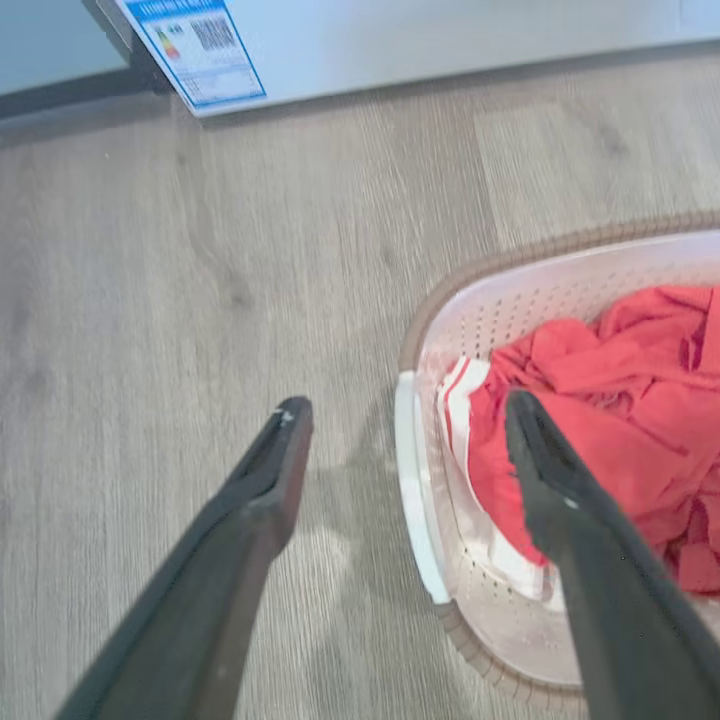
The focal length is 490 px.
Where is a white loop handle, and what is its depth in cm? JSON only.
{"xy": [414, 476], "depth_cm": 23.4}
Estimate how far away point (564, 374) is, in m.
0.335
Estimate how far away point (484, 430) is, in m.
0.335
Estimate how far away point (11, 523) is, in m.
0.402
